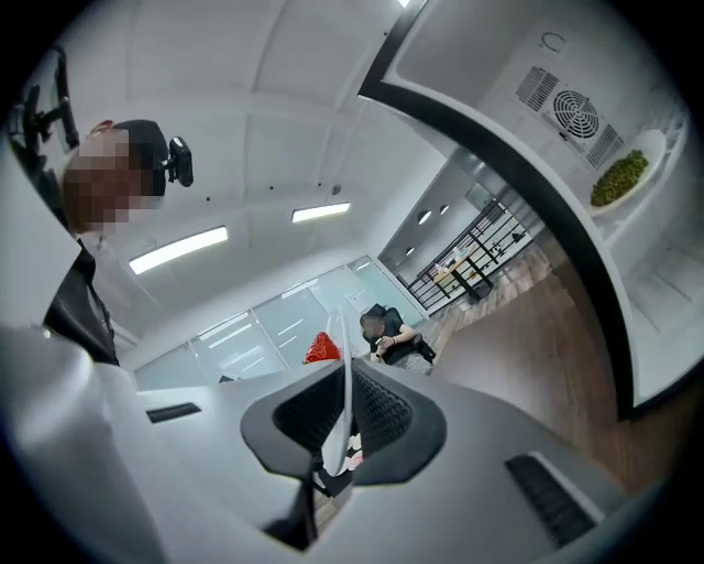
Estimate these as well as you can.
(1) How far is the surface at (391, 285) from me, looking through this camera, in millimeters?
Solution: 4111 millimeters
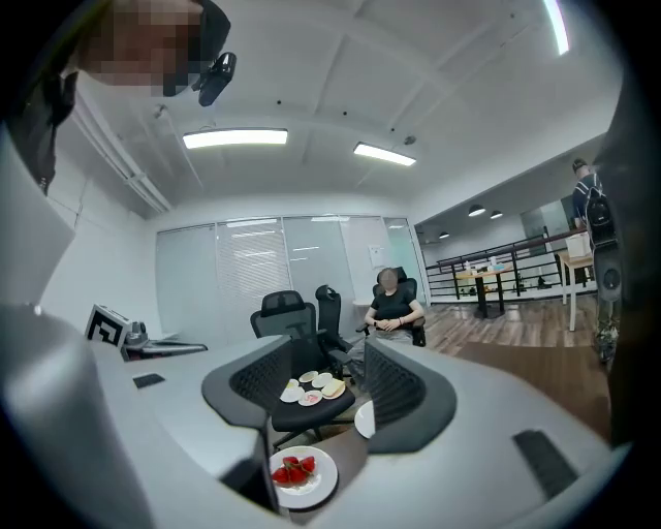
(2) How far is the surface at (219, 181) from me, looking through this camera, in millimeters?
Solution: 2334 millimeters
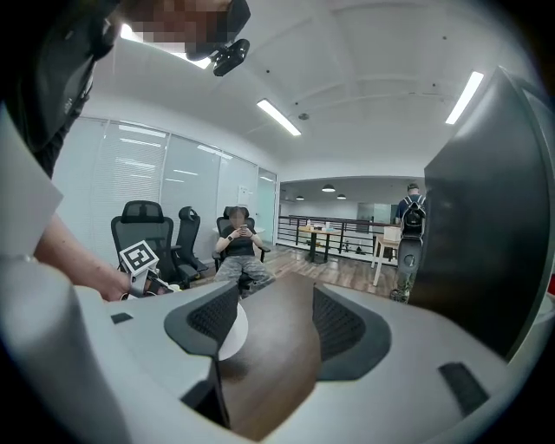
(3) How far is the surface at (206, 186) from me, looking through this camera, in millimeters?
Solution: 2372 millimeters
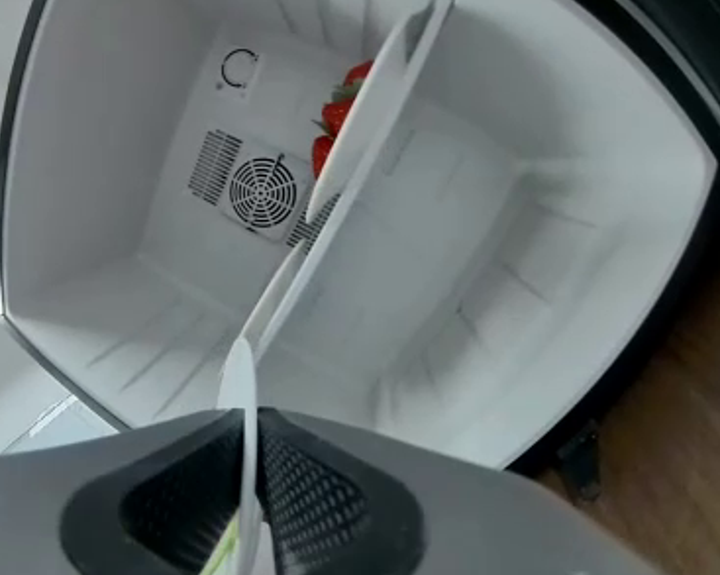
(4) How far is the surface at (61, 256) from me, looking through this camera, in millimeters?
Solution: 197 millimeters
